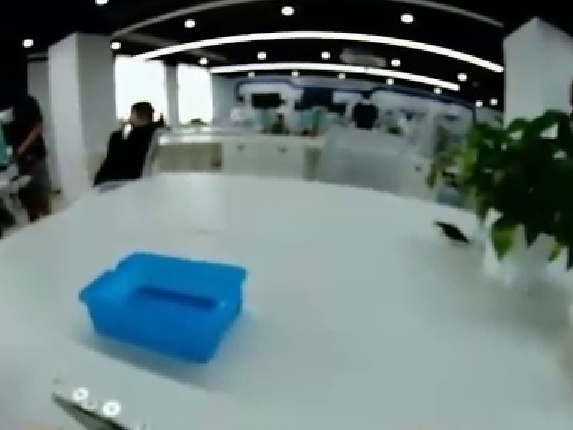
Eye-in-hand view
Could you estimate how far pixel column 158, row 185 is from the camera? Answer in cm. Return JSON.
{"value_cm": 101.1}
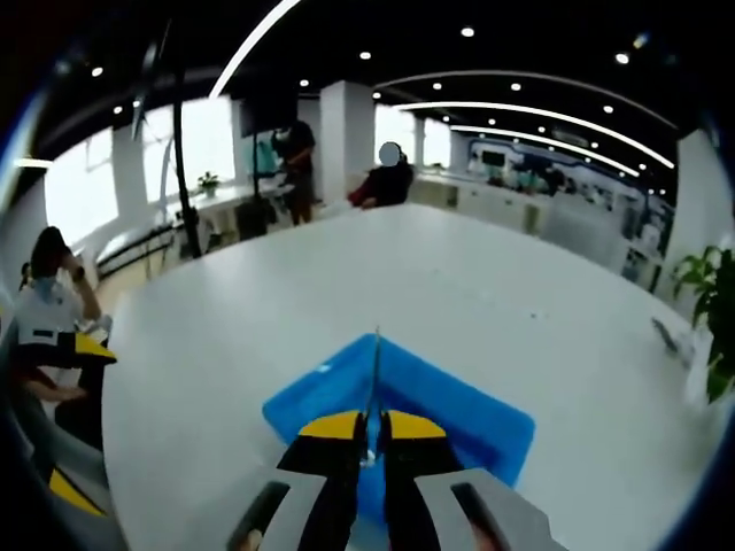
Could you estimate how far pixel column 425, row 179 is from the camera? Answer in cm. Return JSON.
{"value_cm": 300.2}
